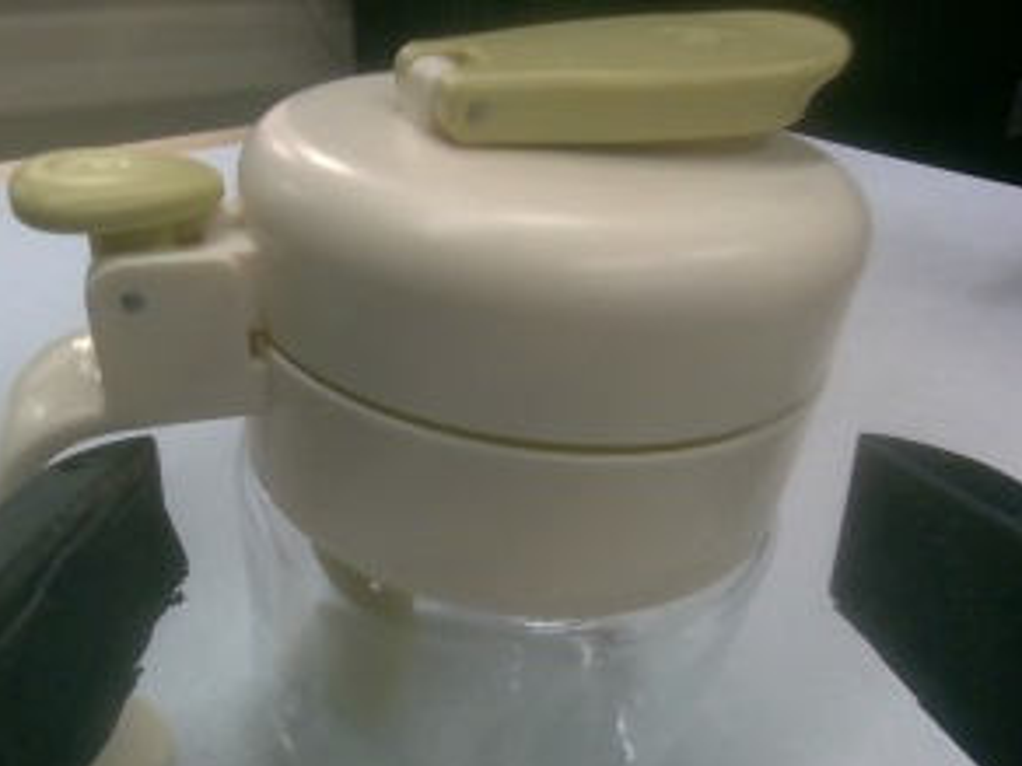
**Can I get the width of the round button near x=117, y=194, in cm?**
1.1cm.

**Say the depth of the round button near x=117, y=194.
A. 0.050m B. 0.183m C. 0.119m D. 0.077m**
D.

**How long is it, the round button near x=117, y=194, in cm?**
2.0cm.

